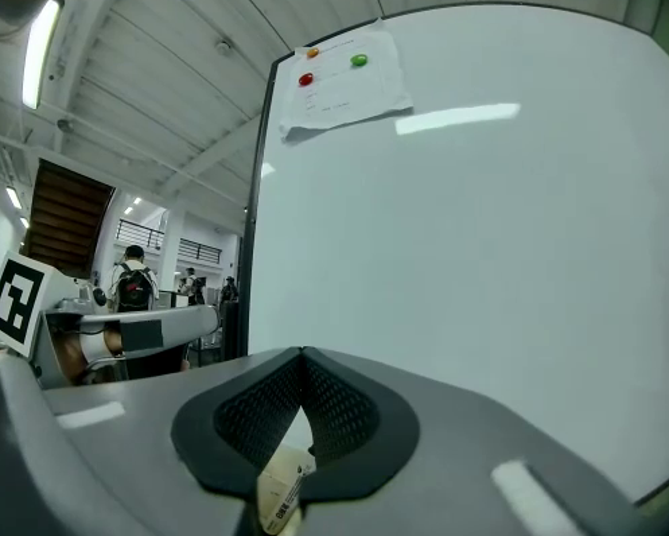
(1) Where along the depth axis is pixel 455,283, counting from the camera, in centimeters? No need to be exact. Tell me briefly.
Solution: The z-distance from the camera to pixel 455,283 is 17 centimeters.
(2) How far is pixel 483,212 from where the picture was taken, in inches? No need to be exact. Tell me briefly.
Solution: In this image, the depth of pixel 483,212 is roughly 7 inches.
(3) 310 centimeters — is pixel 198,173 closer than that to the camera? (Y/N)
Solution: Y
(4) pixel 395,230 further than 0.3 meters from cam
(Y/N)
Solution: N
